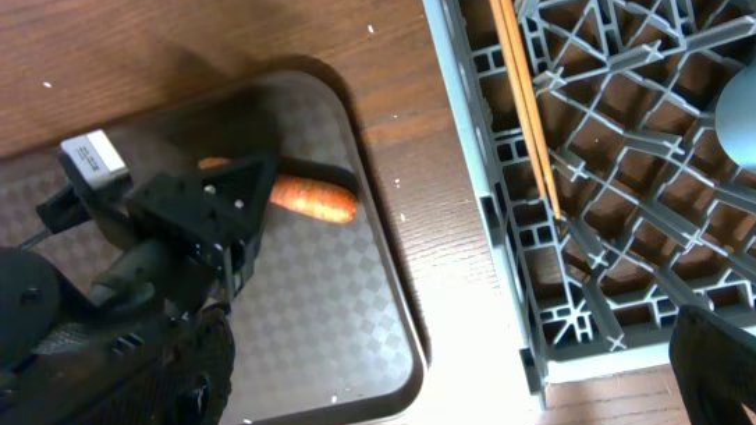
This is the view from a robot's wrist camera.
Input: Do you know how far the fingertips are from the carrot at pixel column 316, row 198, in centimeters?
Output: 27.2 cm in a straight line.
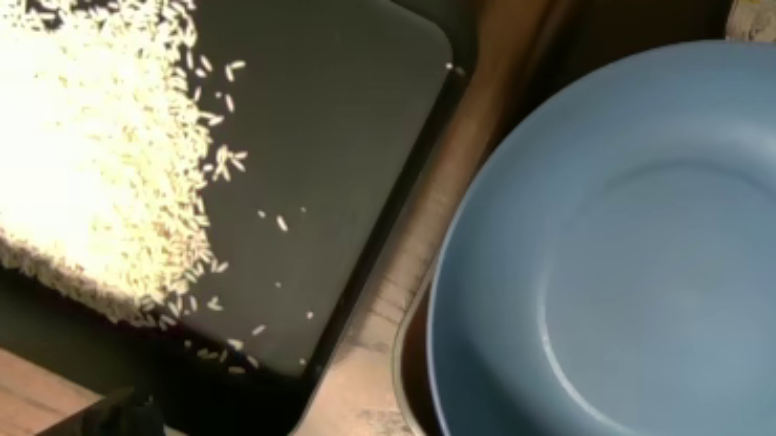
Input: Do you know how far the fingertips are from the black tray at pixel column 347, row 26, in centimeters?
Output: 20.6 cm in a straight line.
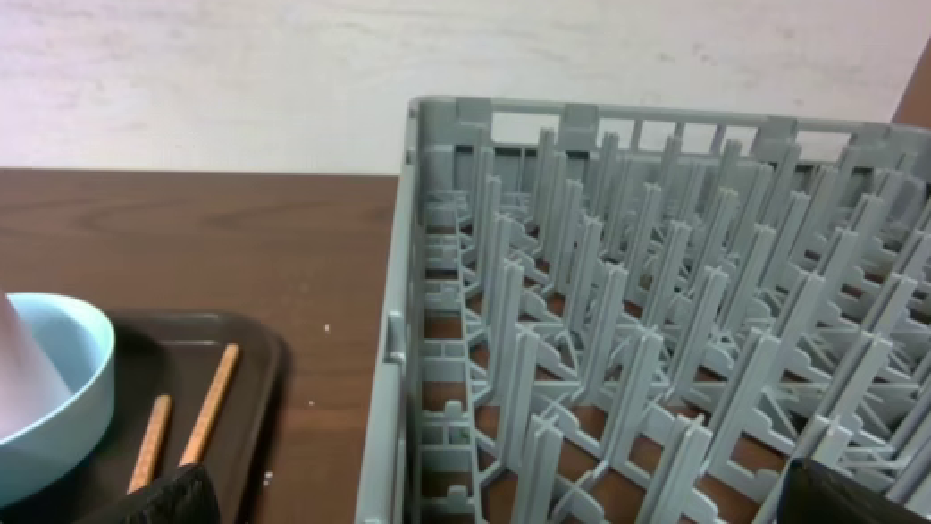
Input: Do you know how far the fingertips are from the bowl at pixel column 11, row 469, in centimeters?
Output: 25.4 cm in a straight line.
